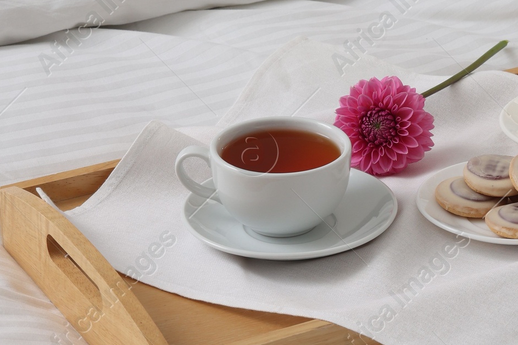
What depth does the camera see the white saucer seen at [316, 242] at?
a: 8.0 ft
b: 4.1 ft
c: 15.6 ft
b
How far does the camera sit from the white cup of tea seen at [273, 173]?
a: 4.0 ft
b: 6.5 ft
a
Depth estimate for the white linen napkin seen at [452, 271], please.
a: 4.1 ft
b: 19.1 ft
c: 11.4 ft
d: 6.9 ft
a
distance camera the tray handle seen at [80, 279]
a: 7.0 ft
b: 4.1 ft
b
